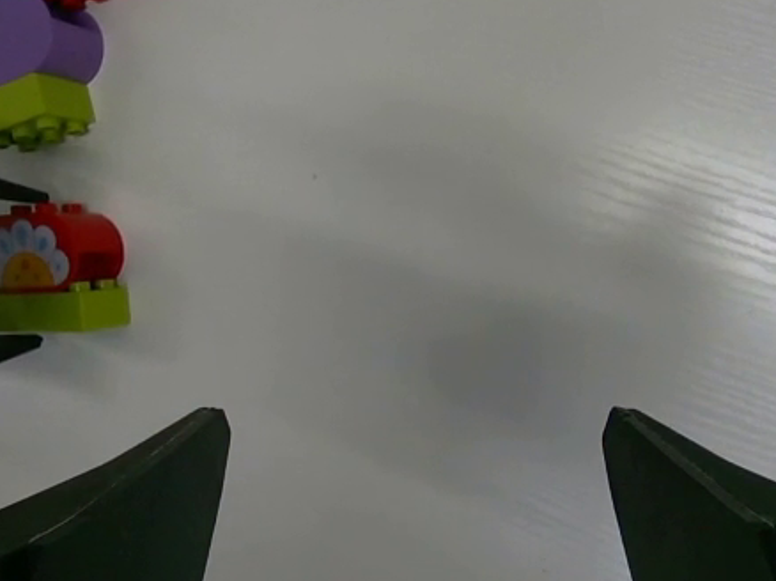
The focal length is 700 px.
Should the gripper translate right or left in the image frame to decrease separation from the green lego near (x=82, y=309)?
left
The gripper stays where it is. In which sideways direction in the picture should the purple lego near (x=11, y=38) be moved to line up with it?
right
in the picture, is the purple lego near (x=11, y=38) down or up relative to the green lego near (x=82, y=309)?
up
